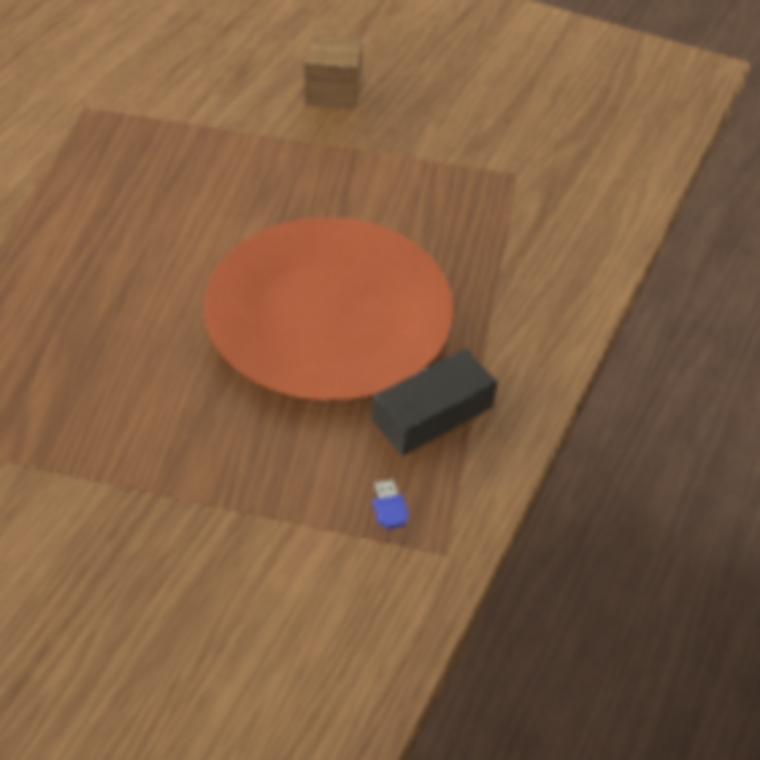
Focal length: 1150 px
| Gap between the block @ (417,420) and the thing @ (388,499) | 2.2cm |
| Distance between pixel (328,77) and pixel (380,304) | 24.2cm |
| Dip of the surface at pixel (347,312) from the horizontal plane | 0° |
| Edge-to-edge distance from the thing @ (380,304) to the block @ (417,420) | 0.6cm |
